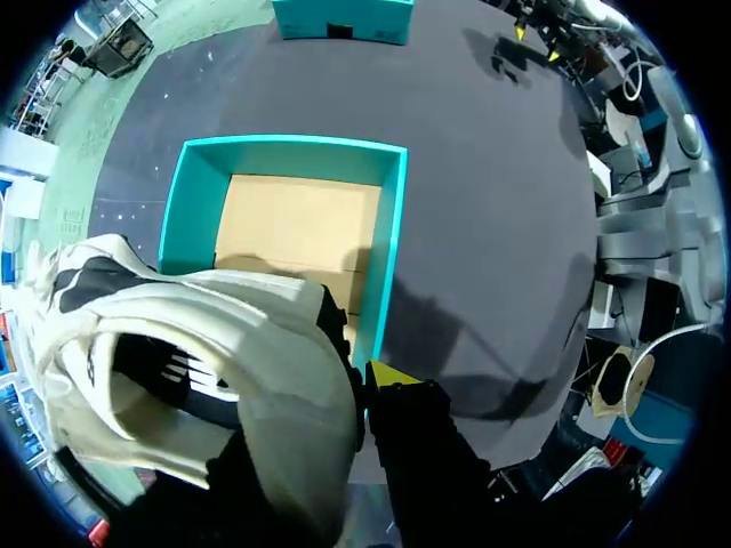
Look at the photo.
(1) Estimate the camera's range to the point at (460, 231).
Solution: 395 mm.
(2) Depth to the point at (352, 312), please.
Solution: The depth is 386 mm.
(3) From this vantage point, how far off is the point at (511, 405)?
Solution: That's 413 mm.
